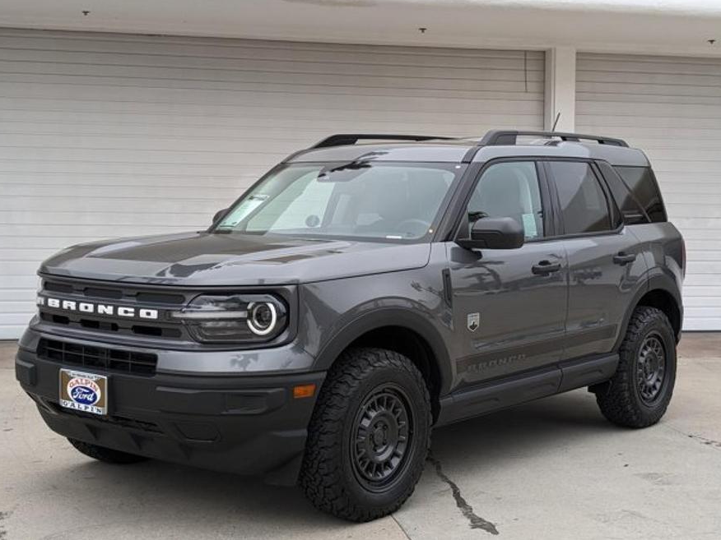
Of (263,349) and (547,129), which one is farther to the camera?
(547,129)

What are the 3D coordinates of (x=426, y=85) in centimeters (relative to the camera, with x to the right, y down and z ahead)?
(78, -219, 1035)

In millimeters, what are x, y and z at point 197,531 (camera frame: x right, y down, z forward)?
(-800, 1281, 4287)

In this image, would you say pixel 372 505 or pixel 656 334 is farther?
pixel 656 334

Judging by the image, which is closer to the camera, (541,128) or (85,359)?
(85,359)

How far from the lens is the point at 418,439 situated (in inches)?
179

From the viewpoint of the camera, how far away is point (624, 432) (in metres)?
6.31

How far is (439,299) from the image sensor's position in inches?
182

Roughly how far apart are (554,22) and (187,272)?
6723 millimetres

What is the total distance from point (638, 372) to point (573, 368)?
902 millimetres

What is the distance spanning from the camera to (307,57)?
1003 centimetres

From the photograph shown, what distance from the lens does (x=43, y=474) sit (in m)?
5.16

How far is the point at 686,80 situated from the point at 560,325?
682cm

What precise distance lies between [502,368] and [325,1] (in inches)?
194

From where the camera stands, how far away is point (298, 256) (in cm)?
425

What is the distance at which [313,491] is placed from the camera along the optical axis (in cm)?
416

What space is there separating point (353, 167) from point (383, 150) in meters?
0.23

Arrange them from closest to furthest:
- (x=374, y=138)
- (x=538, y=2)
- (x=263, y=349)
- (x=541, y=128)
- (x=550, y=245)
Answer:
(x=263, y=349) → (x=550, y=245) → (x=374, y=138) → (x=538, y=2) → (x=541, y=128)

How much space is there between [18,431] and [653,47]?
8.44 m

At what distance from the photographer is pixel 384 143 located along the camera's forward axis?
577cm

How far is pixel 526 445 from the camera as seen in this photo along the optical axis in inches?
232

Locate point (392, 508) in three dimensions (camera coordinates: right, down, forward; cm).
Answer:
(16, 122, 447)

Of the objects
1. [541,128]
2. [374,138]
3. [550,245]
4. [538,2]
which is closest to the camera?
[550,245]
